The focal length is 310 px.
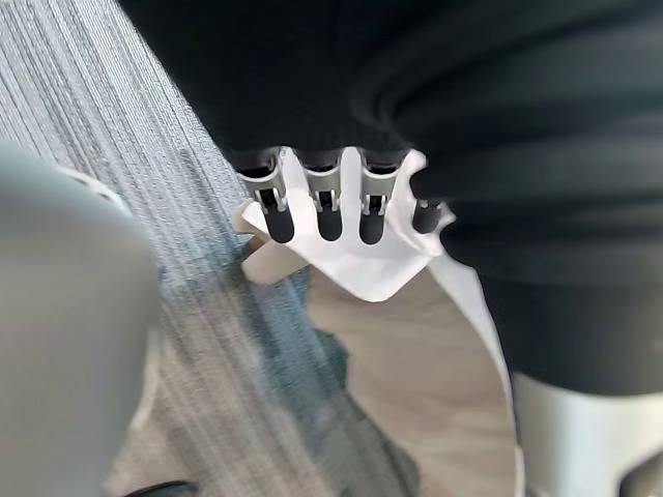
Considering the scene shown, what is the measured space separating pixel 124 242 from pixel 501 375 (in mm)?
234

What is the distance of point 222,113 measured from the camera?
2.99 inches

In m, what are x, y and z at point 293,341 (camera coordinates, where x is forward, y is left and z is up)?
(0.581, 0.087, -0.154)

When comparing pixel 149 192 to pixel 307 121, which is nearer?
pixel 307 121

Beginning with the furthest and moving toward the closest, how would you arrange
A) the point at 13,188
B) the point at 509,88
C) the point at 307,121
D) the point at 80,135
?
the point at 80,135 → the point at 13,188 → the point at 307,121 → the point at 509,88

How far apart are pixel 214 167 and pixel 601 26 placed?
1.856 feet

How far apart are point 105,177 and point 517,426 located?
58.0 centimetres

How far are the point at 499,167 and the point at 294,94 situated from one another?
0.144ft

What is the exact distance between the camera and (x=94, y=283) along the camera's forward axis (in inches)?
5.54

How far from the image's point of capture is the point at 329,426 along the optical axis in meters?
0.61

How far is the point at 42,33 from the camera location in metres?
0.44

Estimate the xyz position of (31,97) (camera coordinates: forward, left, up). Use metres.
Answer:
(0.434, 0.434, 0.226)

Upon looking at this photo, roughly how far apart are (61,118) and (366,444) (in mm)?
759

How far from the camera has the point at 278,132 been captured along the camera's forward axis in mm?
80

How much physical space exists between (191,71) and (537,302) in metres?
0.08

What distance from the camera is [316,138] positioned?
0.08 metres

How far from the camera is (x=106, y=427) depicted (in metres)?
0.15

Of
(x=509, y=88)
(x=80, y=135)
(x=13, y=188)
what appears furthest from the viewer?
(x=80, y=135)

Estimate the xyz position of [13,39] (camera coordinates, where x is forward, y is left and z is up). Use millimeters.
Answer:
(428, 460, 309)

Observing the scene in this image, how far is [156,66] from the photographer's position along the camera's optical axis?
503 mm

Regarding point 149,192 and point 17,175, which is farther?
point 149,192

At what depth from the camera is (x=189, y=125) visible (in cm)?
51.8

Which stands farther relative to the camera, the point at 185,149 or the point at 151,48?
the point at 185,149
